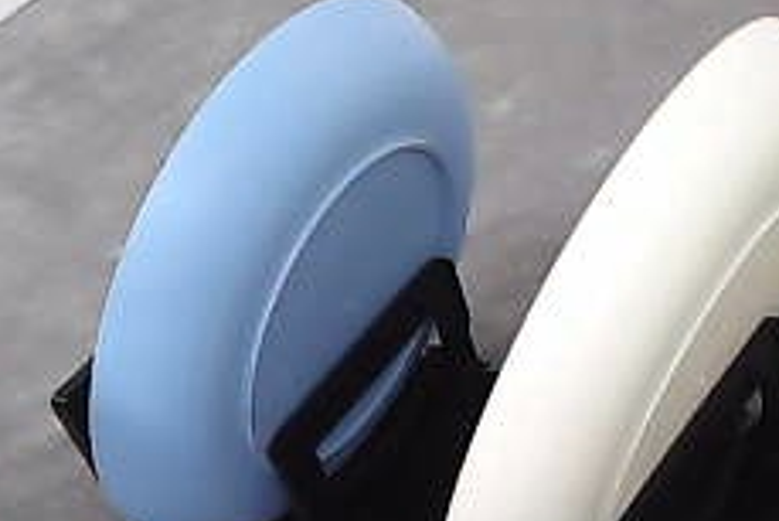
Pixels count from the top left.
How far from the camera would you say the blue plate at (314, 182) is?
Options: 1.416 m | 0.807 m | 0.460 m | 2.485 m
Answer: 0.460 m
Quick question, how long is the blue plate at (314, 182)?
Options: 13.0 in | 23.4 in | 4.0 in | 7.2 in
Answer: 7.2 in
